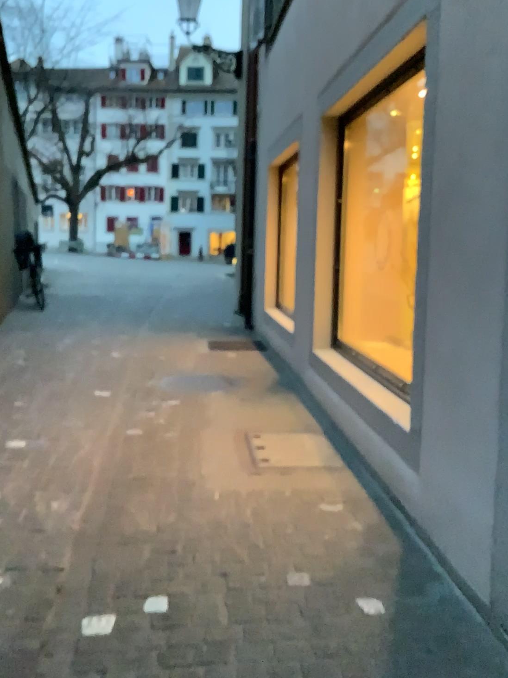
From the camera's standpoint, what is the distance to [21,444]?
405 centimetres

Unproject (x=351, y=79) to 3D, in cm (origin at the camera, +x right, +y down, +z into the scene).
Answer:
(55, -148, 419)

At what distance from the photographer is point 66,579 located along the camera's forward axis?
2635 millimetres

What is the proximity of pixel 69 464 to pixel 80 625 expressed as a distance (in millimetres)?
1501

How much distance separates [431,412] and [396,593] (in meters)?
0.67

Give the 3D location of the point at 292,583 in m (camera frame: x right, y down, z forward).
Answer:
(0.13, 0.83, 2.62)

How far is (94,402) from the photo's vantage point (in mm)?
4905

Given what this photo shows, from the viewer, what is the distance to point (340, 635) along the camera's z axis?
2.30 m

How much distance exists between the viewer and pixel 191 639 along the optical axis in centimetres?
228

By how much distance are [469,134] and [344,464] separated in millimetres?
1988

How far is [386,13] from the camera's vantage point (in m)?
3.49

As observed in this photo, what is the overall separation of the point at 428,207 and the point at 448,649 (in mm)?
1515

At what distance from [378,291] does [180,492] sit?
5.92 feet

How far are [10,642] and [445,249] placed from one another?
6.29 ft

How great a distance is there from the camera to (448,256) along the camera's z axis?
8.81ft

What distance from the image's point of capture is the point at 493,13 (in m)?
2.27

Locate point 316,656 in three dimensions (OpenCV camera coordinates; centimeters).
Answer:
(18, 90, 220)

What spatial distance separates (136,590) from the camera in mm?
2575

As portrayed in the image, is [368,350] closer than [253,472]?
No
